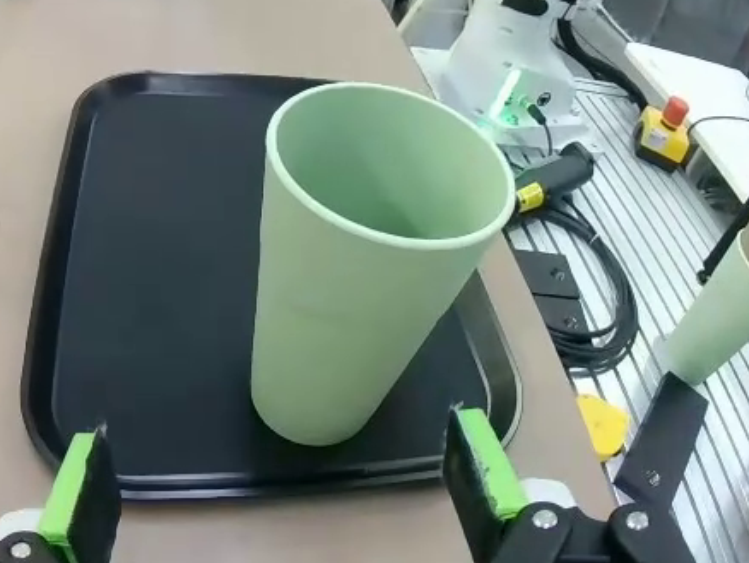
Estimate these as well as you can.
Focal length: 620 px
Camera-to-mint cup range? (in centimetres) Reply in plain English. 19.0cm or so.
I'm wondering whether the mint cup is less wide than 20cm. Answer yes or no. Yes
